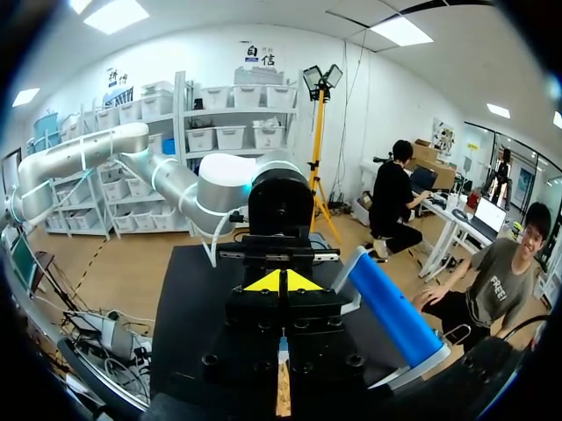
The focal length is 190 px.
Question: What depth would a depth sensor at the camera report for pixel column 249, row 138? (in meters) Round it.
Answer: 2.0 meters from the camera.

Question: What's farther from the viewpoint: pixel column 299, row 51 or pixel column 363, row 288?
Answer: Pixel column 299, row 51.

Question: Quick sanity check: pixel column 299, row 149 more than 5 meters out from the camera? Answer yes or no.
Answer: no

Question: Distance from pixel column 401, row 133 to pixel column 133, row 137? (in meters) Round it.
Answer: Around 3.6 meters, point to point.

Question: At what distance from the camera does pixel column 277, row 50 appear? (in meters) Round it.
Answer: Its depth is about 1.7 meters.

Question: Let me know the depth of pixel column 401, row 133. (in meters) Round it.
Answer: 2.7 meters or so.

Question: how far away is pixel column 133, row 137 from the camera in this shot
(in meters) Round it.
Answer: It's about 0.4 meters away.

